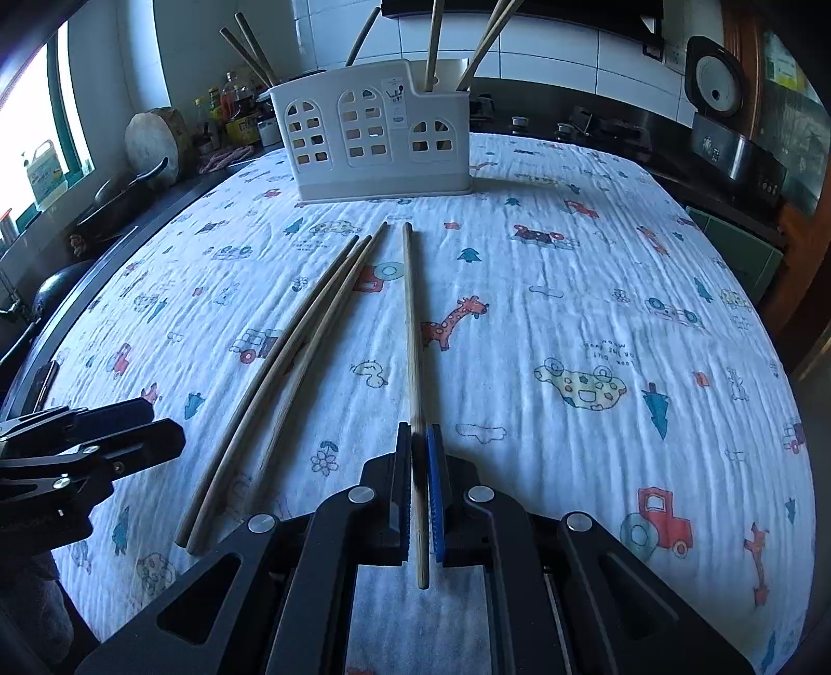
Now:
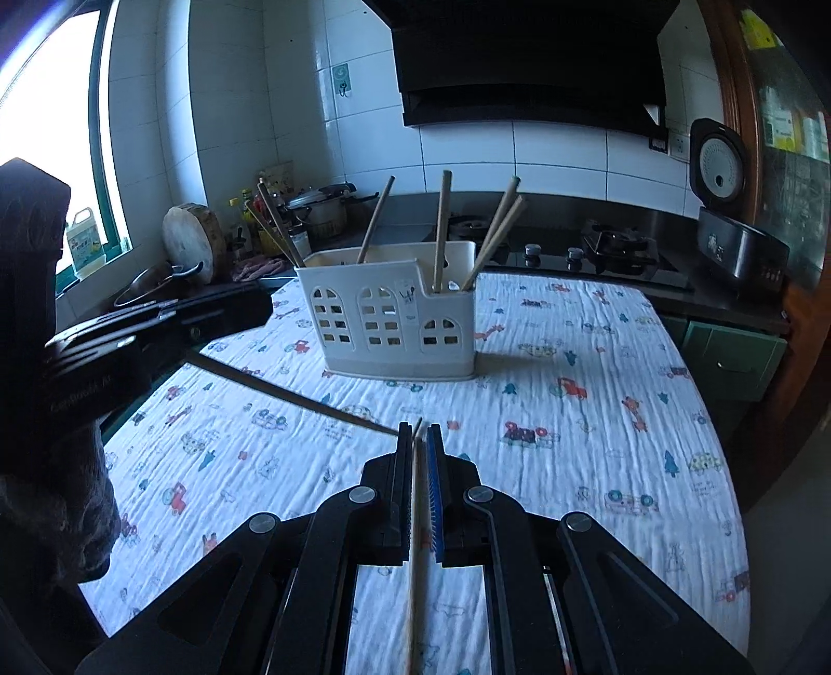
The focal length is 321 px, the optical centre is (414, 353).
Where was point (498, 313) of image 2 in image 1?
[489, 154]
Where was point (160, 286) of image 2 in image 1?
[122, 193]
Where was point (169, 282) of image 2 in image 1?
[132, 186]
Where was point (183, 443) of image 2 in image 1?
[135, 305]
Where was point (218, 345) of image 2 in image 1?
[181, 217]
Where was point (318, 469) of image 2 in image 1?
[286, 280]
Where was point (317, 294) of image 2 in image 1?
[292, 110]
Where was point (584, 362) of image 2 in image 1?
[589, 194]
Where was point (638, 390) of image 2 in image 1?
[651, 224]
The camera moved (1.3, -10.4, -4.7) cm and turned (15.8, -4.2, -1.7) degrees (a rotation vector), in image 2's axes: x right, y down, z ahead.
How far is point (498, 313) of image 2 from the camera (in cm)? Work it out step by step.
In image 1: (489, 154)
Lens distortion: too large to triangulate
Depth by eye ≈ 48.7 cm
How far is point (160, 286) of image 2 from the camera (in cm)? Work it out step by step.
In image 1: (122, 193)
Lens distortion: too large to triangulate
Depth by eye ≈ 72.4 cm
